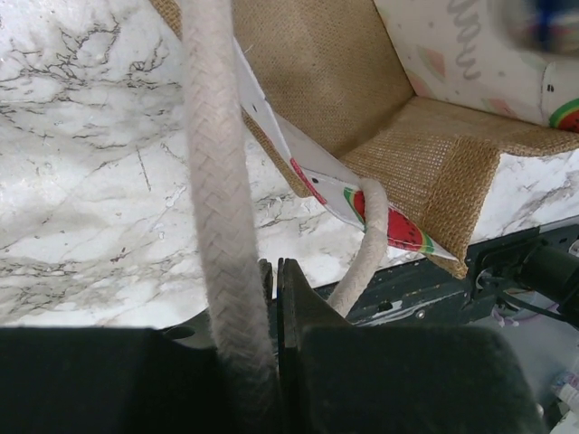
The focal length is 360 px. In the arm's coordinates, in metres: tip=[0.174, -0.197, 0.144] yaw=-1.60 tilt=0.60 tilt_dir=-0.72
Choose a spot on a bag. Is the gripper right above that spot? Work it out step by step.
Bag: at (327, 67)
Where the gripper would land: (210, 178)
Offset right in the image ~ 0.091 m
Offset up in the image ~ 0.075 m
Image right, in the arm's axes = (cos(yaw), sin(yaw)) = (cos(-1.60), sin(-1.60)) = (-0.029, -1.000)
Image up, in the arm's axes = (-sin(yaw), cos(yaw)) = (1.000, -0.029)
Move = offset right * image right + offset up * image up = 0.091 * (-0.029, -1.000) + 0.075 * (1.000, -0.029) = (0.072, -0.093) m
New position = tip + move = (0.174, -0.197) + (0.072, -0.093) = (0.246, -0.290) m
Distance to move = sqrt(0.072**2 + (-0.093)**2) = 0.118 m
Lined up (within 0.02 m)? 0.118 >= 0.02, so no
